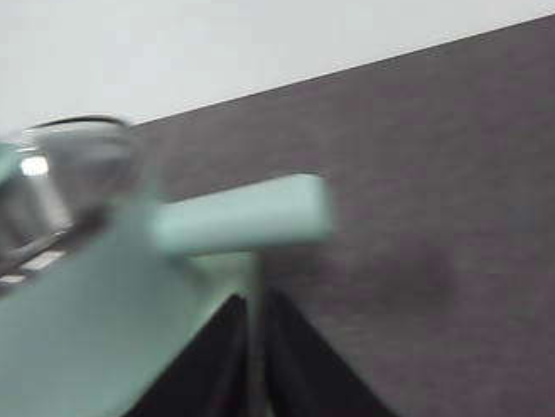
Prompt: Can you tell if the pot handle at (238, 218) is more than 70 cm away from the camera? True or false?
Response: false

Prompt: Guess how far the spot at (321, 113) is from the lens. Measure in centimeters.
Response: Looks like 68.9 cm.

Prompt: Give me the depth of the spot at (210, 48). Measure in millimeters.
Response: 769 mm.

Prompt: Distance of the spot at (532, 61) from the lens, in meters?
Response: That's 0.638 m.

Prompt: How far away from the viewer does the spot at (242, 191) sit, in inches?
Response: It's roughly 13.9 in from the lens.

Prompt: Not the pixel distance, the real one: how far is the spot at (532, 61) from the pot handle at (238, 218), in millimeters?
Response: approx 393 mm

